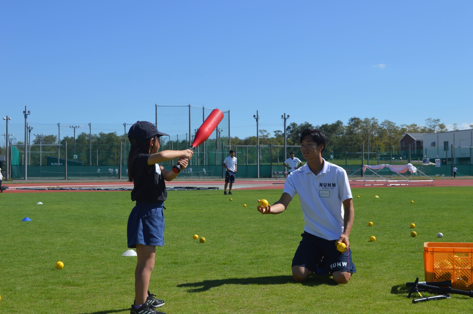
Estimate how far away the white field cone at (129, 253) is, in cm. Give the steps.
Endpoints: (121, 254), (137, 254)
Physical size ≈ 24.0 cm
Size in the image = 137 − 121 = 16 px
Focal length ≈ 450 px
Distance = focal length × physical size ÷ size in the image = 450 × 24.0 ÷ 16 = 675.0 cm
